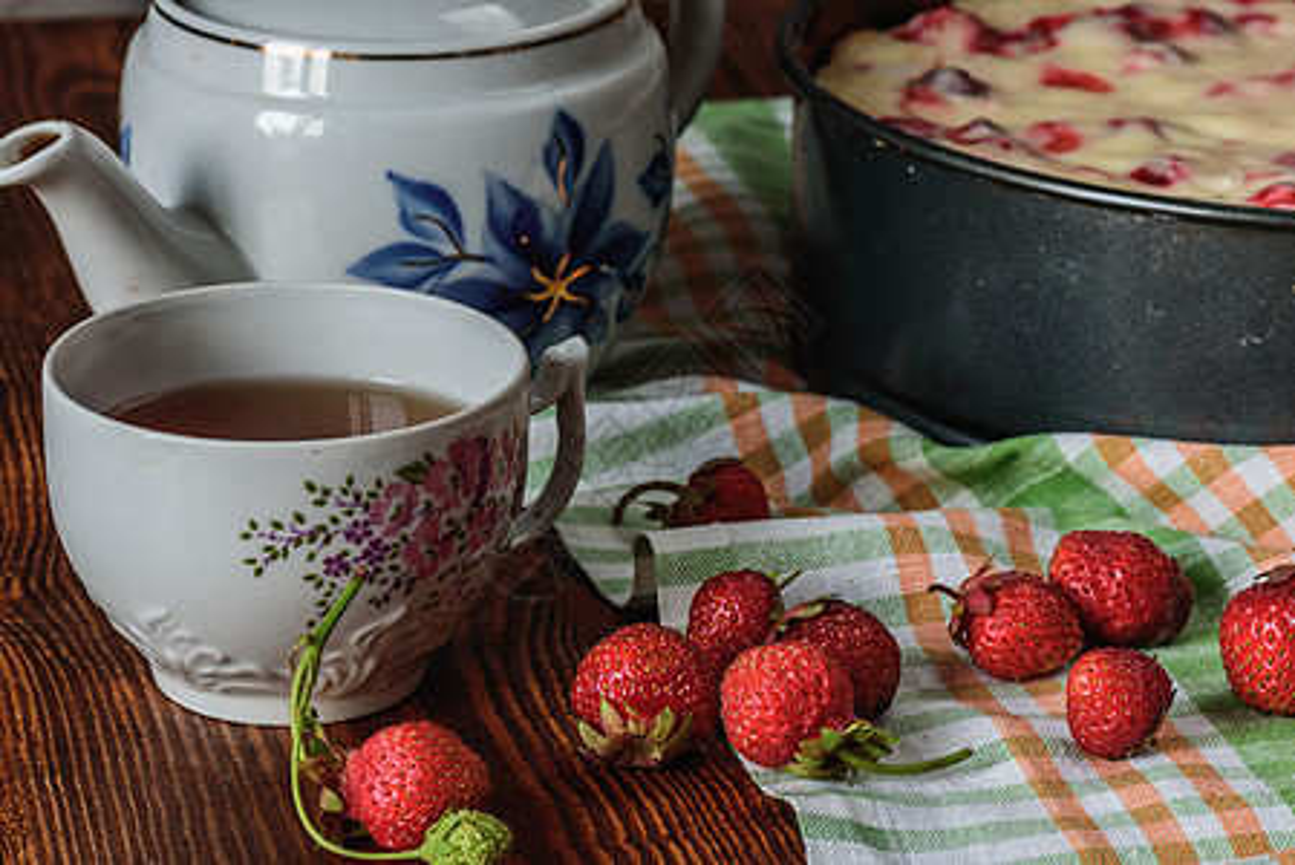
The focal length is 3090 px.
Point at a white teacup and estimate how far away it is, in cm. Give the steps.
Location: (298, 503)
Edge pixels: (56, 520), (581, 445)
Size in pixels = sqrt((581 - 56)^2 + (520 - 445)^2) = 530 px
True size ≈ 10.1 cm
Distance from the camera = focal length * true size / size in pixels = 3090 * 10.1 / 530 = 58.9 cm
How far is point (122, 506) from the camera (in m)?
0.58
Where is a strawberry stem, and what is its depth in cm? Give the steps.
Location: (901, 768)
Edge pixels: (843, 762), (970, 753)
Size in pixels = sqrt((970 - 843)^2 + (762 - 753)^2) = 127 px
True size ≈ 2.4 cm
Distance from the camera = focal length * true size / size in pixels = 3090 * 2.4 / 127 = 58.4 cm
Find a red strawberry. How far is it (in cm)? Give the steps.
Location: (803, 713)
Edge pixels: (725, 676), (961, 759)
Size in pixels = sqrt((961 - 725)^2 + (759 - 676)^2) = 250 px
True size ≈ 4.7 cm
Distance from the camera = focal length * true size / size in pixels = 3090 * 4.7 / 250 = 58.1 cm
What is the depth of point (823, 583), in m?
0.66
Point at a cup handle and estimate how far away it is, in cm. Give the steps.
Location: (569, 436)
Edge pixels: (537, 537), (572, 338)
Size in pixels = sqrt((572 - 537)^2 + (537 - 338)^2) = 202 px
True size ≈ 4.1 cm
Distance from the camera = focal length * true size / size in pixels = 3090 * 4.1 / 202 = 62.7 cm
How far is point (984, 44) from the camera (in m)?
0.85
